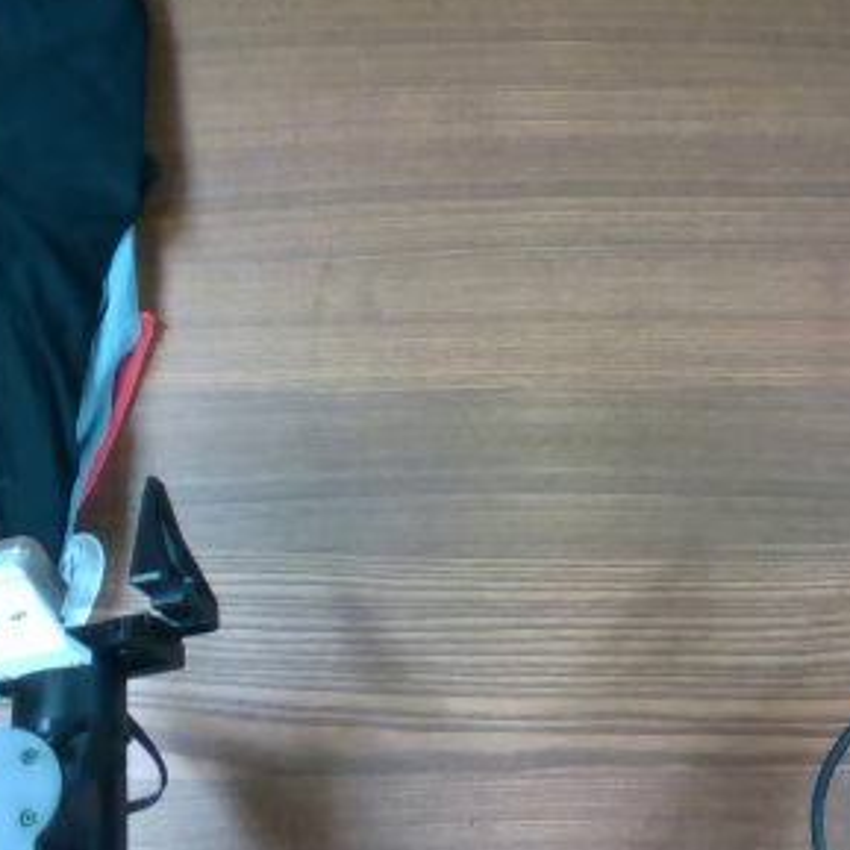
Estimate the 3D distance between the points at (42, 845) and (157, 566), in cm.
15.6
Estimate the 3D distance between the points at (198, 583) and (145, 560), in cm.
4.8
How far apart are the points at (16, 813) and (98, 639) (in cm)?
11.5
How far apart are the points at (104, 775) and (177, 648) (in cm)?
8.3
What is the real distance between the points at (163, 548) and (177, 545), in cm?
4.0
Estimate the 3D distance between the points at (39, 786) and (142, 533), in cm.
16.0
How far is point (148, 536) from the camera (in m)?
0.706
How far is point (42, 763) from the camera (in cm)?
59.3
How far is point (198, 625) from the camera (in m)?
0.737
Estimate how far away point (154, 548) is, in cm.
69.9
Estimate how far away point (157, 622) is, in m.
0.729
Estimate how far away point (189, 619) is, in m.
0.727
